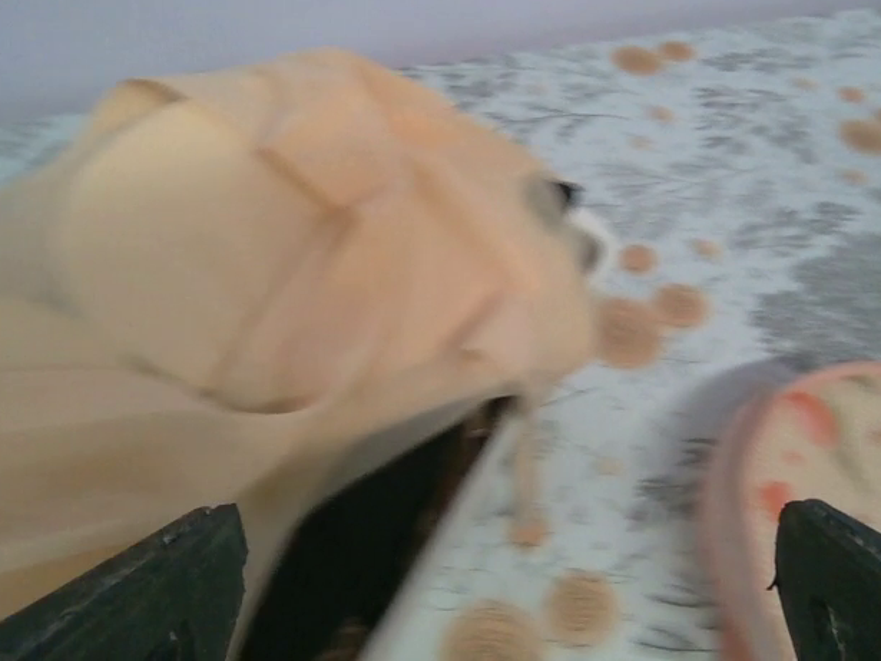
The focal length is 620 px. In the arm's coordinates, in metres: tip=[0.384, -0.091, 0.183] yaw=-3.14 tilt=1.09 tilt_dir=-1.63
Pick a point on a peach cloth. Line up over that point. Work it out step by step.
Peach cloth: pixel (272, 274)
Going straight down, the gripper lands: below the image
Gap right in the image ≈ -0.064 m
Gap up in the image ≈ 0.090 m
Image right, in the arm's axes = (cos(yaw), sin(yaw)) = (cos(-3.14), sin(-3.14)) = (-1.000, -0.002)
Image up, in the arm's axes = (-sin(yaw), cos(yaw)) = (0.002, -1.000)
Move = gap right * image right + gap up * image up = -0.064 * (-1.000, -0.002) + 0.090 * (0.002, -1.000) = (0.064, -0.090) m
Goal = tip + move = (0.384, -0.091) + (0.064, -0.090) = (0.448, -0.181) m
Distance to move = sqrt(0.064^2 + (-0.090)^2) = 0.110 m
Already lined up (within 0.02 m)? 0.110 >= 0.02, so no
